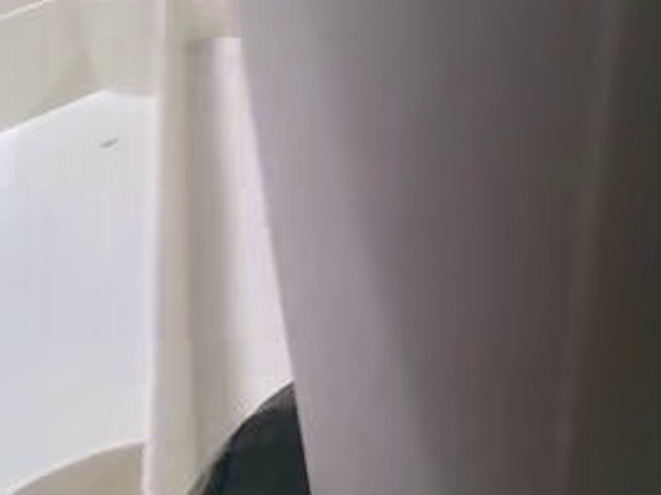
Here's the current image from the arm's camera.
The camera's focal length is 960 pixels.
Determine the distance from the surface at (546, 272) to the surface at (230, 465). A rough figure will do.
3 centimeters.
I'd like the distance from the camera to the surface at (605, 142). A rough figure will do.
5 centimeters.
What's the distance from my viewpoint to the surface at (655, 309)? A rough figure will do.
5 centimeters.
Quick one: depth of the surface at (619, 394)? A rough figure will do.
5 centimeters.
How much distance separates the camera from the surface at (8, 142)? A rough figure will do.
27 centimeters.
